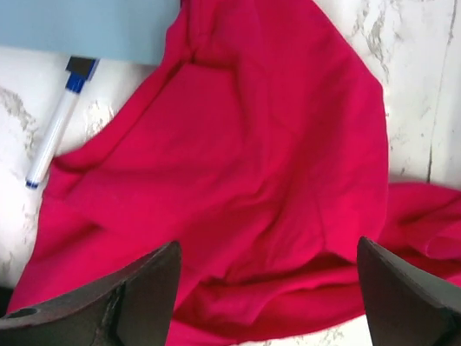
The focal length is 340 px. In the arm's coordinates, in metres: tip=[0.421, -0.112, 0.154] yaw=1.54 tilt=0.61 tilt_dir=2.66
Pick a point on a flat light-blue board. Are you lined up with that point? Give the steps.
Flat light-blue board: at (75, 25)
Where the gripper would land if lowered vertically: (222, 178)
Offset right in the image ≈ -0.083 m
Offset up in the image ≈ 0.102 m
Image right, in the arm's axes = (cos(yaw), sin(yaw)) = (cos(1.54), sin(1.54)) = (0.031, 1.000)
Image up, in the arm's axes = (-sin(yaw), cos(yaw)) = (-1.000, 0.031)
Move = offset right * image right + offset up * image up = -0.083 * (0.031, 1.000) + 0.102 * (-1.000, 0.031) = (-0.105, -0.080) m
Goal = tip + move = (0.421, -0.112) + (-0.105, -0.080) = (0.316, -0.192) m
Distance to move = sqrt((-0.105)^2 + (-0.080)^2) = 0.132 m
Lined up (within 0.02 m)? 0.132 >= 0.02, so no
